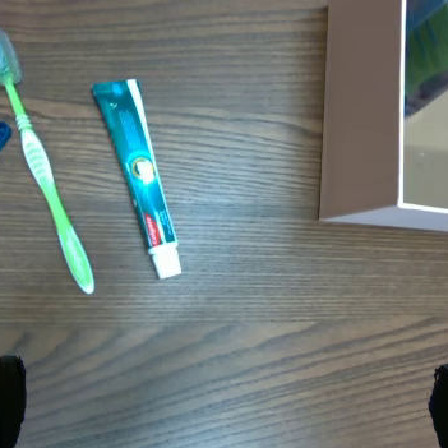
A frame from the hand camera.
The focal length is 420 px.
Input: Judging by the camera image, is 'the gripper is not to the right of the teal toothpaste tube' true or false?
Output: false
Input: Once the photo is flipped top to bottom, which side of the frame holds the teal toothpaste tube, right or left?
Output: left
